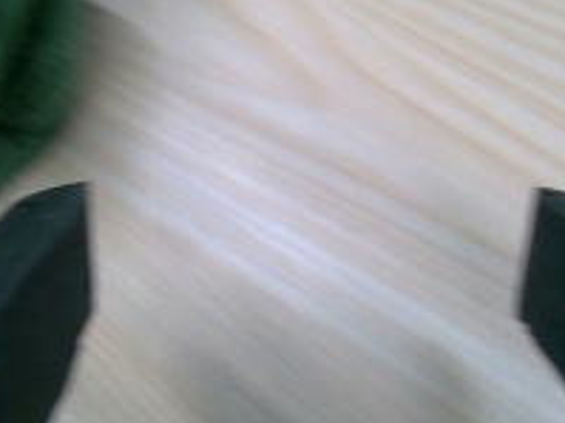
Quick one: depth of the surface at (137, 282)?
A) 13.3 centimeters
B) 8.4 centimeters
C) 33.3 centimeters
D) 21.1 centimeters
=> A
between the surface at (398, 211) and the surface at (296, 415) which is further from camera
A) the surface at (398, 211)
B) the surface at (296, 415)
=> A
camera to the surface at (231, 211) distance pls
A) 14.2 centimeters
B) 22.4 centimeters
=> A
